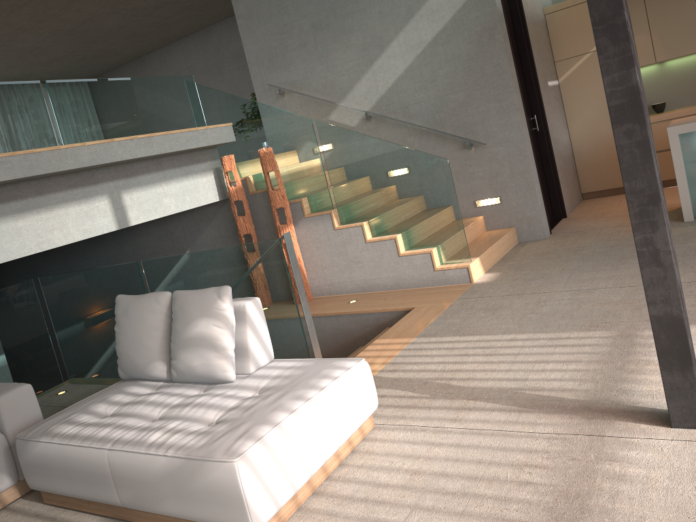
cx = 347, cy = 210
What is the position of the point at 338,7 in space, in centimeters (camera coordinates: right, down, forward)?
(-11, -237, 698)

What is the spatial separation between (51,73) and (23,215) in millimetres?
8675

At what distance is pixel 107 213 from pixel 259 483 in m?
3.64

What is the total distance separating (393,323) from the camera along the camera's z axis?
5171 millimetres

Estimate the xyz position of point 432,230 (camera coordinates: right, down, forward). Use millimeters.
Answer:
(775, 185, 5498)

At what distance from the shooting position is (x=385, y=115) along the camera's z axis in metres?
6.97

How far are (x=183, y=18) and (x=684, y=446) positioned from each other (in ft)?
33.2

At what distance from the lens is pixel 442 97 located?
657 centimetres

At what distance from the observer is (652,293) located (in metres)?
2.37

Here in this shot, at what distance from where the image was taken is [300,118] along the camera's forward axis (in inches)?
236

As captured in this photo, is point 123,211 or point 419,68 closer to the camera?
point 123,211

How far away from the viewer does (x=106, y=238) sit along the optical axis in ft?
25.8

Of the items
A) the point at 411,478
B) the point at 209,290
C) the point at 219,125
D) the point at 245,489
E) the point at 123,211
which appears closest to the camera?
the point at 245,489

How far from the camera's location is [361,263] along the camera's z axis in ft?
19.3

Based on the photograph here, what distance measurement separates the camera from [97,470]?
2690mm

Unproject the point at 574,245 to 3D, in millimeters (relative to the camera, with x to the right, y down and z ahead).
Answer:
(2178, 331, 5770)

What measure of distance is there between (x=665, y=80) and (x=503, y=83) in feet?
9.76

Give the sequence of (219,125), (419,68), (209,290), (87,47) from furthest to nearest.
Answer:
1. (87,47)
2. (419,68)
3. (219,125)
4. (209,290)

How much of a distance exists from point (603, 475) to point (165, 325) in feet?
7.59

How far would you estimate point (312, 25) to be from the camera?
722 centimetres

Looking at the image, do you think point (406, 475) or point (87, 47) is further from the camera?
point (87, 47)

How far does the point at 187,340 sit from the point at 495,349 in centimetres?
184
